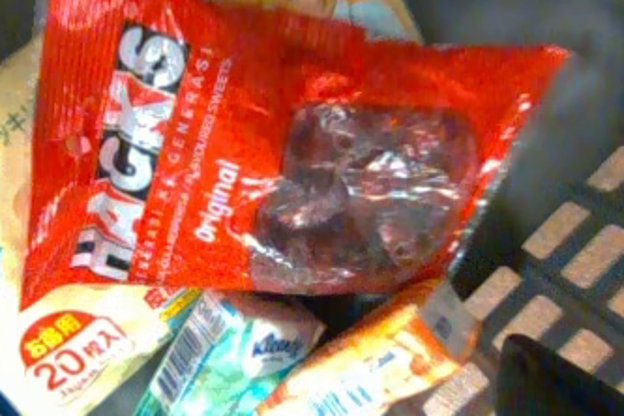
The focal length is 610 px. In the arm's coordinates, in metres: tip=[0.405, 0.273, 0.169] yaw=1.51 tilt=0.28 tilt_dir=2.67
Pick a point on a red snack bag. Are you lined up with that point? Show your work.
Red snack bag: at (272, 152)
Spot straight below the gripper: (203, 198)
Gap right in the image ~ 0.021 m
Gap up in the image ~ 0.015 m
Image right, in the arm's axes = (cos(yaw), sin(yaw)) = (cos(1.51), sin(1.51)) = (0.061, 0.998)
Image up, in the arm's axes = (-sin(yaw), cos(yaw)) = (-0.998, 0.061)
Move = gap right * image right + gap up * image up = 0.021 * (0.061, 0.998) + 0.015 * (-0.998, 0.061) = (-0.014, 0.022) m
New position = tip + move = (0.405, 0.273) + (-0.014, 0.022) = (0.391, 0.295) m
Distance to move = sqrt((-0.014)**2 + 0.022**2) = 0.026 m
Lined up (within 0.02 m)? 0.026 >= 0.02, so no
